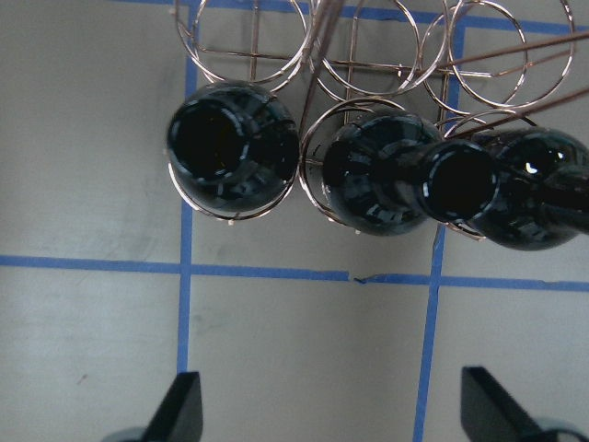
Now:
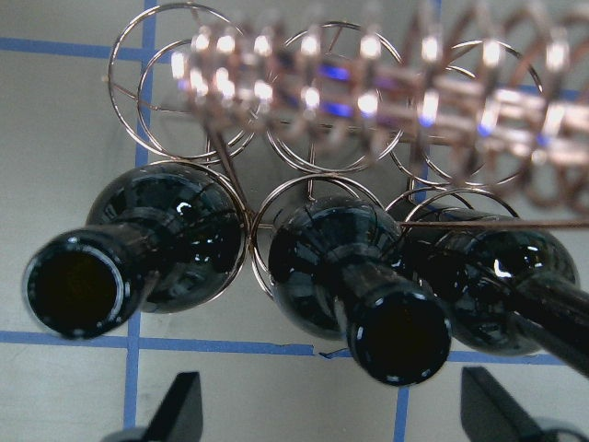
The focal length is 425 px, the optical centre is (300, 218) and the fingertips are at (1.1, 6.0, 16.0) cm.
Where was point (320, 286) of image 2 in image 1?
[376, 183]
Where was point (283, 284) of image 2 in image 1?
[339, 187]
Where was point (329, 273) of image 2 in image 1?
[384, 167]
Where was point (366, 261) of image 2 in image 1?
[417, 147]
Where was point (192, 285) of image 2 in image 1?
[256, 188]
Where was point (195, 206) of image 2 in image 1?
[262, 116]
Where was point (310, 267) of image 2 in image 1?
[364, 168]
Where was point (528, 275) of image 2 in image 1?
[554, 169]
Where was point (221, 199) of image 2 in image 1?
[284, 111]
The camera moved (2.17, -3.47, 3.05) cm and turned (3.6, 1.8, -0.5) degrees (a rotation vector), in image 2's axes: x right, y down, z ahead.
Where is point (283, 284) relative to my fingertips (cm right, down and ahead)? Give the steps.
In image 1: (339, 187)
Lens distortion: small
Corrected for the turn = (339, 187) rotated by (-3.6, -1.8, 0.5) degrees = (326, 214)
Shift in y = 214 - 284 = -70 px
Pixels from centre = 214 - 218 = -4 px
Depth = (focal length · move down - pixels from centre · move ahead) / shift = (425 · (-3.47) - (-4) · 3.05) / (-70) = (-1474.75 - (-12.2)) / (-70) = -1462.55 / (-70) = 20.9 cm
Right of the camera = (x - centre x) · depth / focal length = (283 - 300) · 20.9 / 425 = -0.8 cm
Down from the camera = (y - centre y) · depth / focal length = (284 - 218) · 20.9 / 425 = 3.2 cm
From the fingertips = (right, down, depth) - fingertips = (-0.8, 3.2, 20.9) - (1.1, 6.0, 16.0) = (-1.9, -2.8, 4.9) cm
Between the fingers? no
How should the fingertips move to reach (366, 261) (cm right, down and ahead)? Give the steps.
In image 1: (417, 147)
Lens distortion: small
Corrected for the turn = (417, 147) rotated by (-3.6, -1.8, 0.5) degrees = (402, 176)
Shift in y = 176 - 261 = -85 px
Pixels from centre = 176 - 218 = -42 px
Depth = (focal length · move down - pixels from centre · move ahead) / shift = (425 · (-3.47) - (-42) · 3.05) / (-85) = (-1474.75 - (-128.1)) / (-85) = -1346.65 / (-85) = 15.8 cm
Right of the camera = (x - centre x) · depth / focal length = (366 - 300) · 15.8 / 425 = 2.5 cm
Down from the camera = (y - centre y) · depth / focal length = (261 - 218) · 15.8 / 425 = 1.6 cm
From the fingertips = (right, down, depth) - fingertips = (2.5, 1.6, 15.8) - (1.1, 6.0, 16.0) = (1.4, -4.4, -0.2) cm
Between the fingers? no
